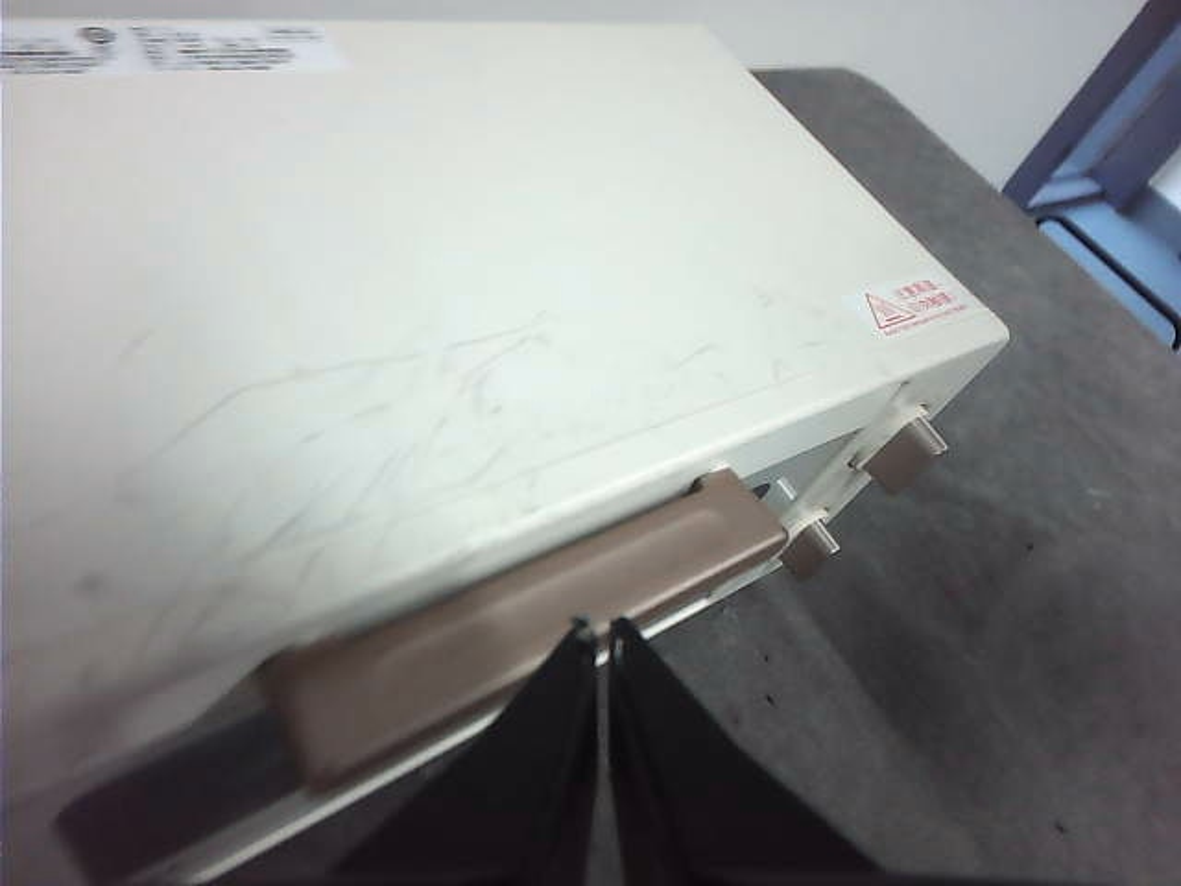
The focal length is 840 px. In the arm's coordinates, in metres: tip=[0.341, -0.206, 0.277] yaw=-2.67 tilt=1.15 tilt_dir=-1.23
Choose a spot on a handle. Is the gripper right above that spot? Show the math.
Handle: at (499, 639)
Where the gripper would land: (543, 730)
Offset right in the image ≈ -0.009 m
Offset up in the image ≈ 0.026 m
Image right, in the arm's axes = (cos(yaw), sin(yaw)) = (cos(-2.67), sin(-2.67)) = (-0.891, -0.454)
Image up, in the arm's axes = (-sin(yaw), cos(yaw)) = (0.454, -0.891)
Move = offset right × image right + offset up × image up = -0.009 × (-0.891, -0.454) + 0.026 × (0.454, -0.891) = (0.020, -0.019) m
Goal = tip + move = (0.341, -0.206) + (0.020, -0.019) = (0.361, -0.225) m
Length of the move = √(0.020² + (-0.019)²) = 0.028 m
Lined up (within 0.02 m)? 0.028 ≥ 0.02, so no
